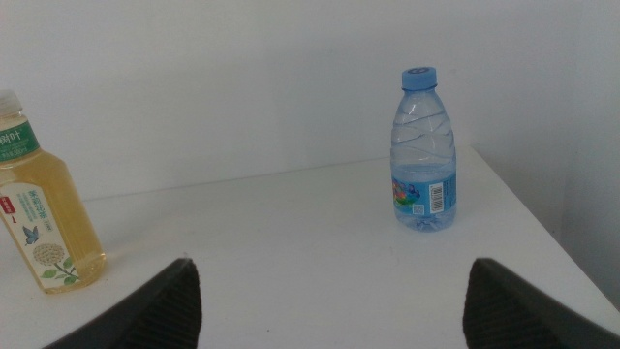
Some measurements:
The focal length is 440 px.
[request] Determine the axial distance between the fingertips and the tea bottle near column 44, row 213. Use meters.
[reply] roughly 0.282 m
[request] For alignment with the tea bottle near column 44, row 213, what lateral step should the arm take? Use meters.
[reply] 0.263 m to the left
